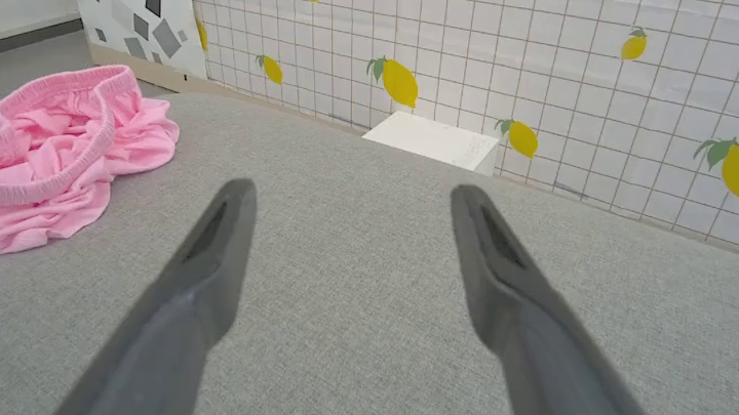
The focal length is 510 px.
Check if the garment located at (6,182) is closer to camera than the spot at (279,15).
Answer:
yes
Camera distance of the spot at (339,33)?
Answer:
102 cm
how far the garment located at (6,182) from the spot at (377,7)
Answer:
76 cm
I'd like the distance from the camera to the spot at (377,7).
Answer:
94 cm
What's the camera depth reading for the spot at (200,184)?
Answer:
41 cm
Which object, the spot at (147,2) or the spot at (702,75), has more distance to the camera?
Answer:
the spot at (147,2)
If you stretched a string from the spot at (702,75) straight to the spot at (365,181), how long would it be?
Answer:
60 cm
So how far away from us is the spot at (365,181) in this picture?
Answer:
43 cm
